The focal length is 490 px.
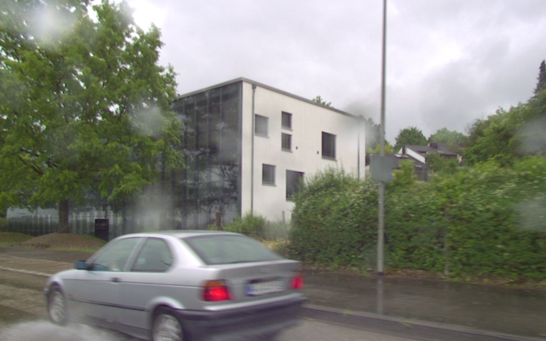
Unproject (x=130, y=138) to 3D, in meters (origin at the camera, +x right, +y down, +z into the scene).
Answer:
(-7.79, -1.66, 27.13)

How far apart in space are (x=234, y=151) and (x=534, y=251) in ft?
75.3

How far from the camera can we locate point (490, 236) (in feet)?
34.7

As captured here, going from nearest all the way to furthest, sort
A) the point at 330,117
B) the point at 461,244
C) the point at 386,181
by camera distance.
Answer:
1. the point at 461,244
2. the point at 386,181
3. the point at 330,117

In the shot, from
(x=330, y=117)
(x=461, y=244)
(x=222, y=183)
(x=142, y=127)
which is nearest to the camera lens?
(x=461, y=244)

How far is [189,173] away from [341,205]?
22.7m

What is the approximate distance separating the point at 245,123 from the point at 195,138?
464 cm

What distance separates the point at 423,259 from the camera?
38.3 ft

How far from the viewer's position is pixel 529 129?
40.2 m

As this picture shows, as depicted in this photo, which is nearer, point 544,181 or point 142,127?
point 544,181

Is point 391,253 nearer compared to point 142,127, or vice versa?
point 391,253

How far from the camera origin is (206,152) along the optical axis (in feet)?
108

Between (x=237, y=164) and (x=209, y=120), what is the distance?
4.10 m

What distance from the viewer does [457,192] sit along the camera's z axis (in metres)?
11.7

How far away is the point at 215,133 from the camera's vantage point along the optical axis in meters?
32.5

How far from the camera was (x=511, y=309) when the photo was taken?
10112 millimetres

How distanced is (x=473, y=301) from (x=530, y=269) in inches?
61.5

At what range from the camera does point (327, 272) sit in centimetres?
435

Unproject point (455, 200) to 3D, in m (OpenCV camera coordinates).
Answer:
(4.29, 0.68, 11.48)

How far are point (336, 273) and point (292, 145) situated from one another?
30.2 m

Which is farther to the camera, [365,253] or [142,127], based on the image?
[142,127]

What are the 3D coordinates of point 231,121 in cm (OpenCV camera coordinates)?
(-261, -297, 3146)

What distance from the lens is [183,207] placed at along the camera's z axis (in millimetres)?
34111
